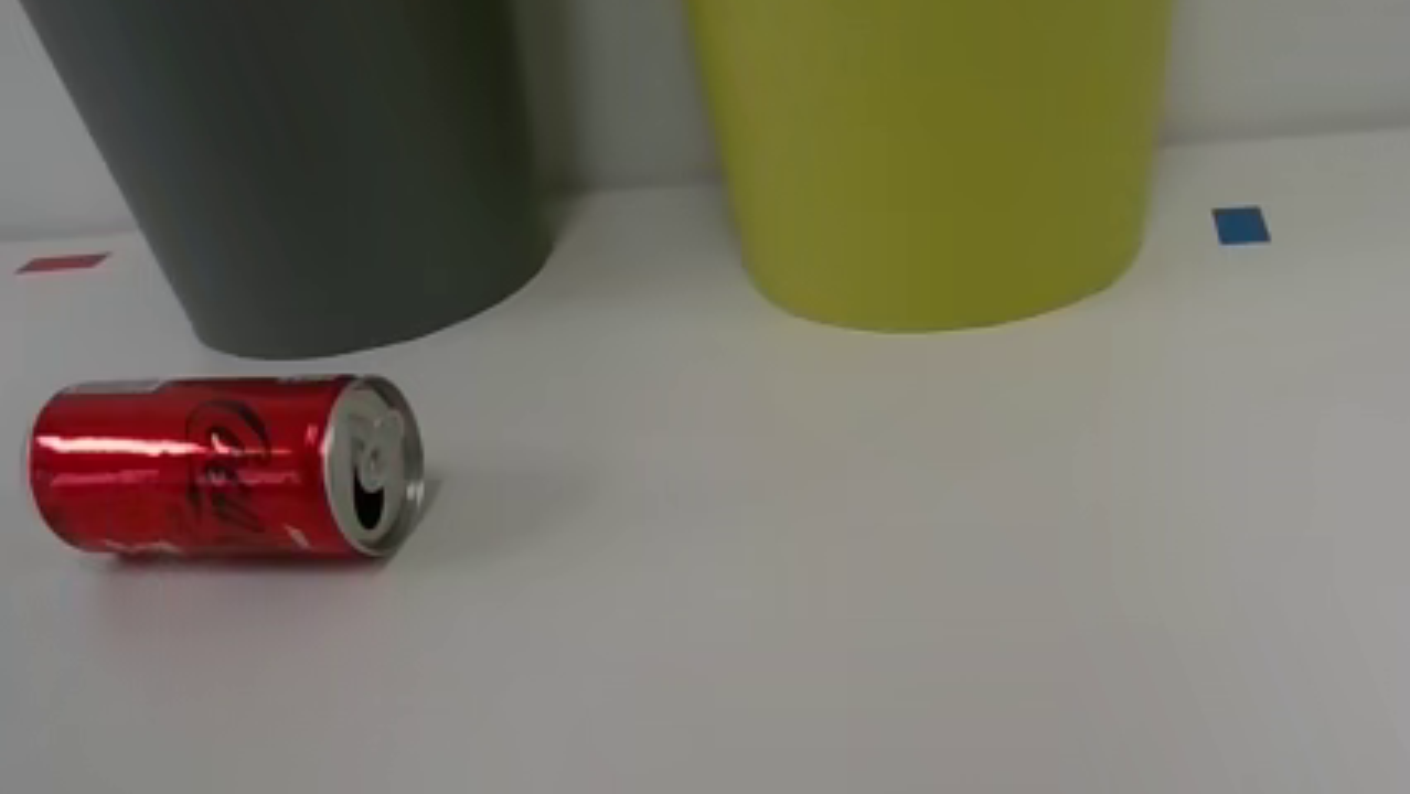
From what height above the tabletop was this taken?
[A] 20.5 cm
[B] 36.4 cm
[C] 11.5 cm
[A]
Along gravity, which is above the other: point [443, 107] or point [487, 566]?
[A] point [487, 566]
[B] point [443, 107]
[B]
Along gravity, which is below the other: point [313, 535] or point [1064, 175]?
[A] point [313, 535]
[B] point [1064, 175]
[A]
